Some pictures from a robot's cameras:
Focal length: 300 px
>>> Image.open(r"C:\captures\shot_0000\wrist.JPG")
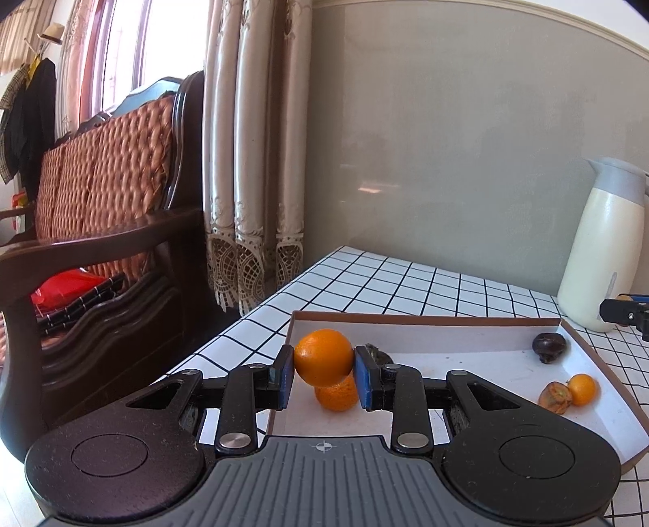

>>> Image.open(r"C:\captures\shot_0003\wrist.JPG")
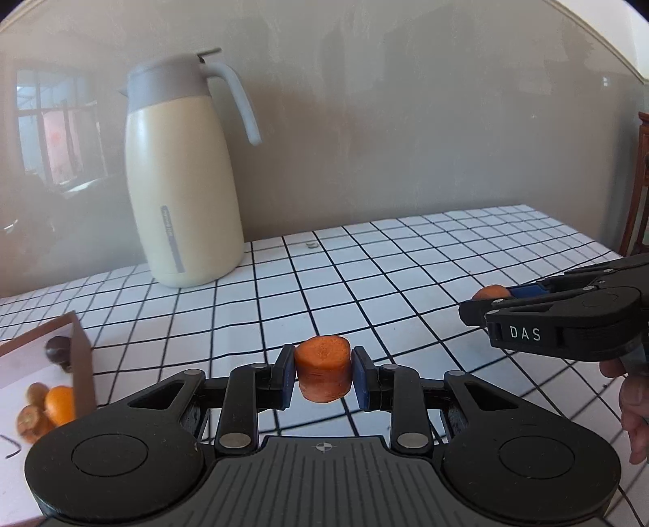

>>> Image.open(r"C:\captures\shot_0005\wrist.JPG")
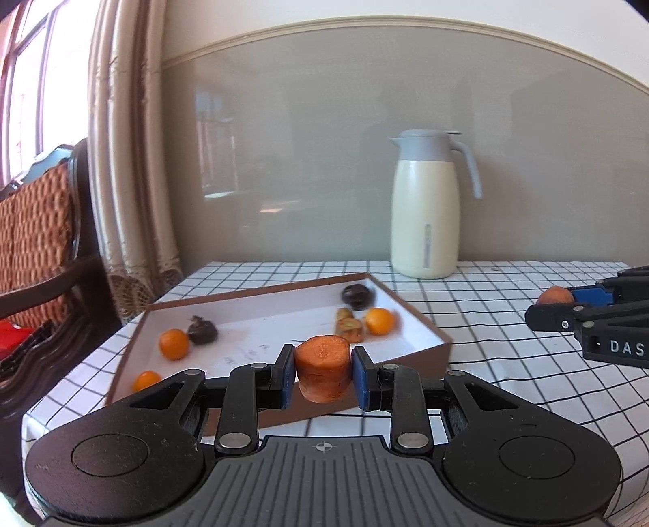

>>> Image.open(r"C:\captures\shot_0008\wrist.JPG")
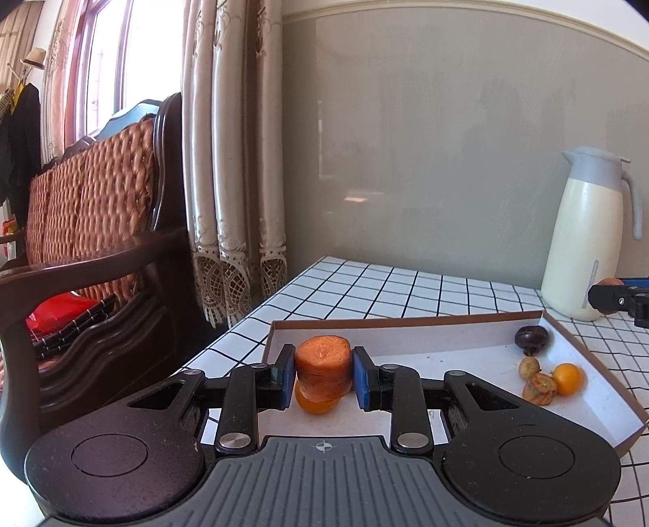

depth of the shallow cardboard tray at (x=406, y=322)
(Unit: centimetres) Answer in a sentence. It's 30.8 cm away.
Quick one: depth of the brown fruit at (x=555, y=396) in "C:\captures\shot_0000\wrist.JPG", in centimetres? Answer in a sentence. I'd say 20.9 cm.
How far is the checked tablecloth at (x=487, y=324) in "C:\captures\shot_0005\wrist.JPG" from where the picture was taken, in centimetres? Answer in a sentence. Its depth is about 38.3 cm.
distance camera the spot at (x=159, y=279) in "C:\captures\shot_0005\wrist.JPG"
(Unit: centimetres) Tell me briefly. Roughly 67.7 cm.
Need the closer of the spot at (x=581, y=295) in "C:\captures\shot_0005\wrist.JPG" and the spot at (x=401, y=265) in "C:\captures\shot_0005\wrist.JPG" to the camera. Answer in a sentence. The spot at (x=581, y=295) in "C:\captures\shot_0005\wrist.JPG" is the nearer one.
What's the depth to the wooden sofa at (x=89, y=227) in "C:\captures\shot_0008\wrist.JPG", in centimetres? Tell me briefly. 71.5 cm, roughly.
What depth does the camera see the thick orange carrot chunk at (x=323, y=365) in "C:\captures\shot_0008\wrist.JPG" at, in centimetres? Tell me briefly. About 13.3 cm.
